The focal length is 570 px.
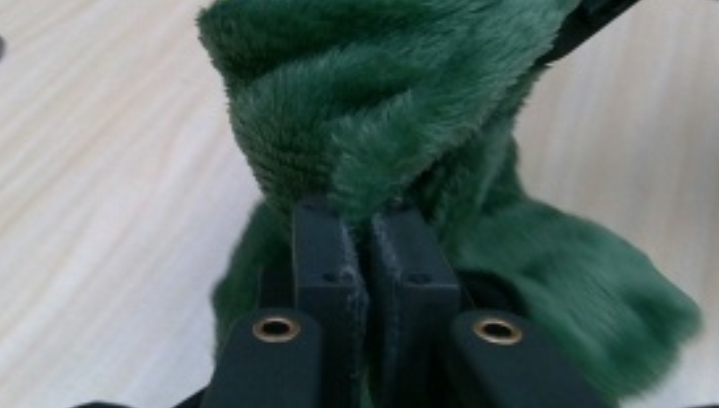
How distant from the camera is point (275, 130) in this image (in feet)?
0.325

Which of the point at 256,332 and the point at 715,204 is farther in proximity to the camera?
the point at 715,204

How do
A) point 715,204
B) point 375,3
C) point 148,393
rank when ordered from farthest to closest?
point 715,204
point 148,393
point 375,3

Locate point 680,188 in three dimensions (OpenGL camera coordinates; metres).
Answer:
(0.145, 0.007, -0.275)

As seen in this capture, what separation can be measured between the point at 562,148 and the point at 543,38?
204 mm

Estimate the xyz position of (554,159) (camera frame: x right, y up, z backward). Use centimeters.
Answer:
(9.1, 2.1, -28.1)

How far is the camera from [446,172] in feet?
0.361

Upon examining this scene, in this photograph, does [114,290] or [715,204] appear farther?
[715,204]

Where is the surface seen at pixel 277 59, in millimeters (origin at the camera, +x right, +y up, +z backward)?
(-14, 25, -99)

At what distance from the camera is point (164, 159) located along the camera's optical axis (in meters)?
0.265

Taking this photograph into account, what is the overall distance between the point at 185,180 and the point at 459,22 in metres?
0.193

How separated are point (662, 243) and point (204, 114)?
0.218 metres

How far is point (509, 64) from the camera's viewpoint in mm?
92

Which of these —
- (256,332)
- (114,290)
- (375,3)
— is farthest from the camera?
(114,290)

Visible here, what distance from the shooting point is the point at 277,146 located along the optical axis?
0.101 m

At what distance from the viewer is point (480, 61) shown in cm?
9.2

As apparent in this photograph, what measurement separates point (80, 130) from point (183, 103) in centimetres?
5.3

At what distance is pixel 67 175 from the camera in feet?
0.838

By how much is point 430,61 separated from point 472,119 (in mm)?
12

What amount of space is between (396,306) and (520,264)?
0.236ft

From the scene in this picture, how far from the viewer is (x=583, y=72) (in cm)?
32.1

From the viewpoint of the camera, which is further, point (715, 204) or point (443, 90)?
point (715, 204)

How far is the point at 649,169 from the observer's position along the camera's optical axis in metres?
0.281
